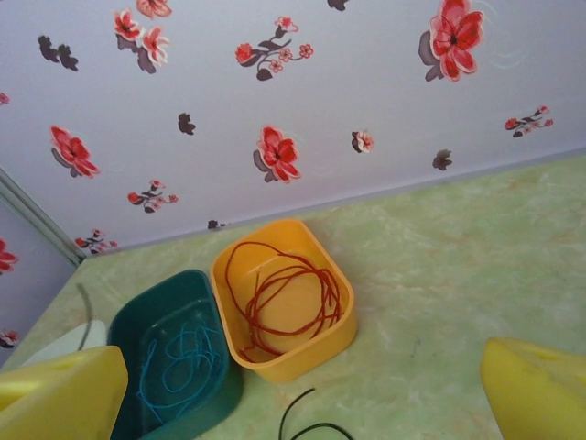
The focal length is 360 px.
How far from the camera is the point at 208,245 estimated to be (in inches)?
28.51

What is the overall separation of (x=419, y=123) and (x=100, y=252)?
0.81 meters

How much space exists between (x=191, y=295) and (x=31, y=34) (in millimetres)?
502

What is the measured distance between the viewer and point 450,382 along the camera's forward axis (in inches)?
14.60

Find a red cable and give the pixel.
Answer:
[275,291]

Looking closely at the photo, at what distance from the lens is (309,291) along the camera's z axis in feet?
1.74

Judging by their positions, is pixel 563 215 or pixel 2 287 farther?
pixel 2 287

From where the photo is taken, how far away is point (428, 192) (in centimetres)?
60.9

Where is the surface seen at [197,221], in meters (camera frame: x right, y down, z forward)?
(-0.218, 0.001, 0.794)

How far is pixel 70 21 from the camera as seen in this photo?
559 millimetres

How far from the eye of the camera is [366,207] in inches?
25.12

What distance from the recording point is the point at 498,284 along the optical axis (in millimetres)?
436

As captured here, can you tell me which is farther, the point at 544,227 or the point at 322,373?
the point at 544,227

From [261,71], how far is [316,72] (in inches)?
3.50

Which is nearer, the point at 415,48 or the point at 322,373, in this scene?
the point at 322,373

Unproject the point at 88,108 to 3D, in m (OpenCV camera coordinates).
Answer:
(-0.383, -0.207, 0.652)

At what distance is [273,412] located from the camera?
41.4cm

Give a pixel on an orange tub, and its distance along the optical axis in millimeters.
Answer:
(307, 359), 410 millimeters

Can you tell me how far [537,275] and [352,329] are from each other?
0.23 meters
